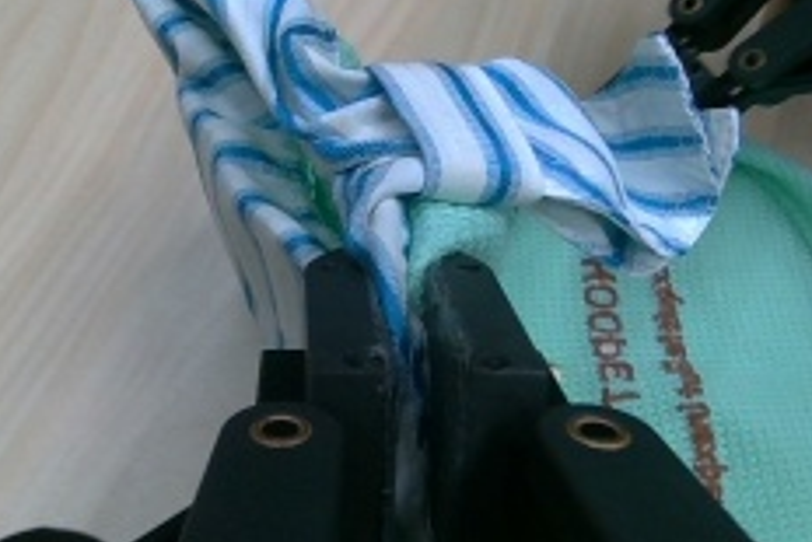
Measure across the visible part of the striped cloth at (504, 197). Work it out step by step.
Actual size ≈ 8.6 cm
Opposite edges: (190, 139), (696, 234)
Size in pixels = √((696 - 190)² + (234 - 139)²) = 515 px
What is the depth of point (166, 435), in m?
0.20
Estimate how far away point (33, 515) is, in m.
0.19
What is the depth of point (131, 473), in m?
0.19
